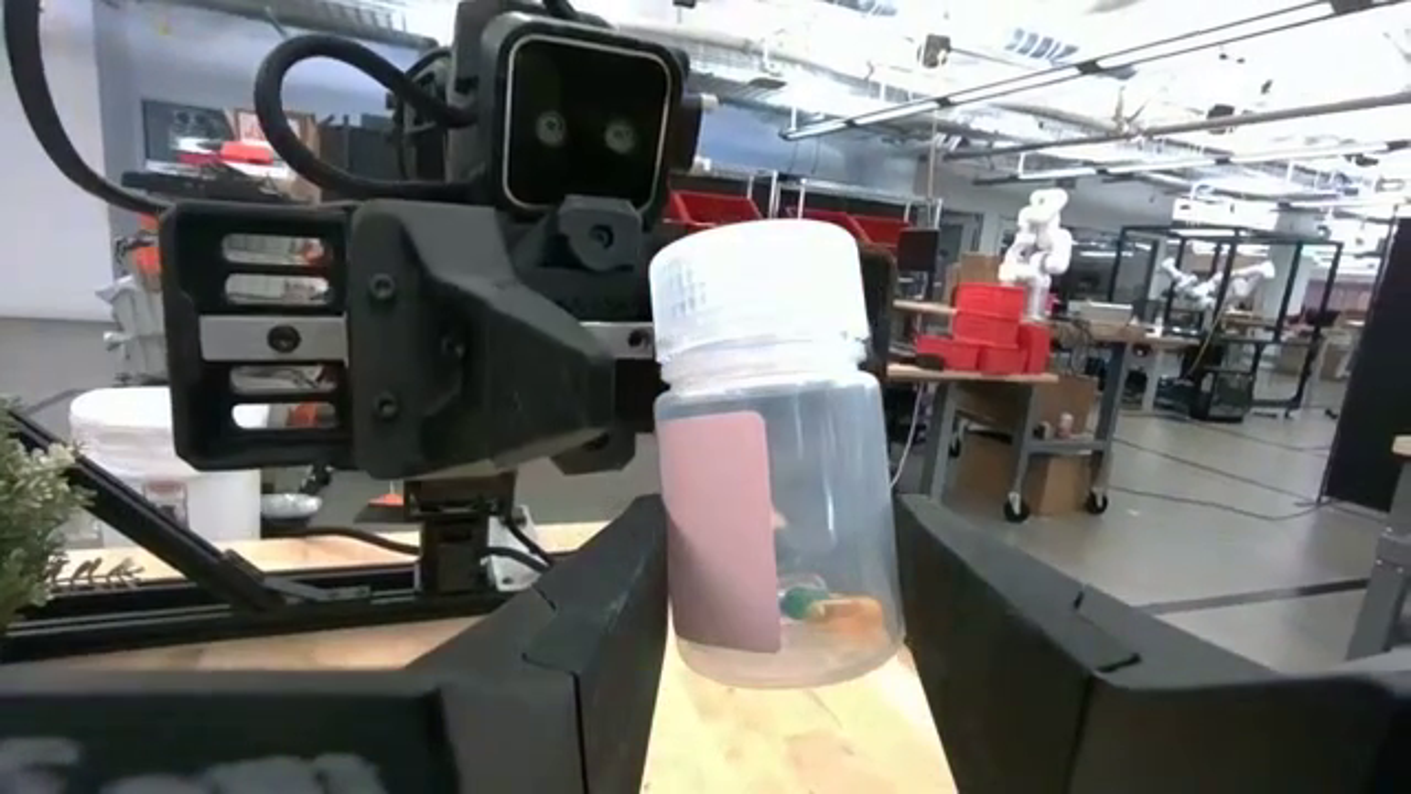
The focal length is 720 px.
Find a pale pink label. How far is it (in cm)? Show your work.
Pixel: (722, 530)
Edge pixels: (710, 415), (731, 646)
Span in pixels = sqrt((731 - 710)^2 + (646 - 415)^2) = 232 px
True span: about 3.1 cm
Depth = focal length * true span / span in pixels = 720 * 3.1 / 232 = 9.6 cm
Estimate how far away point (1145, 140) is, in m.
5.431
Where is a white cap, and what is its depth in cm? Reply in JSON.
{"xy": [757, 287], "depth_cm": 9.6}
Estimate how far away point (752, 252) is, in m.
0.097
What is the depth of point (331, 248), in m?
0.161
